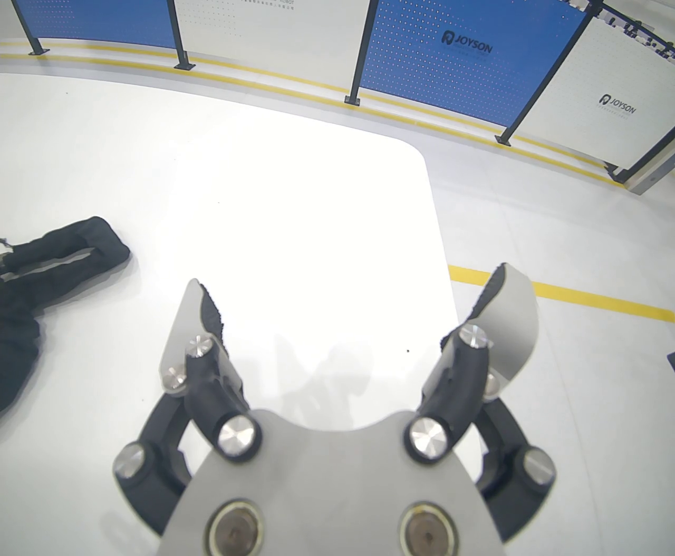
Query: Straight-line distance, the spot at (519, 138) to the spot at (498, 108)? Report lengths in m.
Result: They're about 0.409 m apart.
Query: For the log: distance between the spot at (347, 219) and the spot at (172, 466)? Report lengths in m.
Result: I get 0.266 m.
Query: I'd like to know which is nearer the camera: the spot at (570, 250) or the spot at (498, 108).
Result: Pretty sure it's the spot at (570, 250).
Query: closest to cam between the spot at (519, 138) and the spot at (171, 251)?
Result: Pretty sure it's the spot at (171, 251).
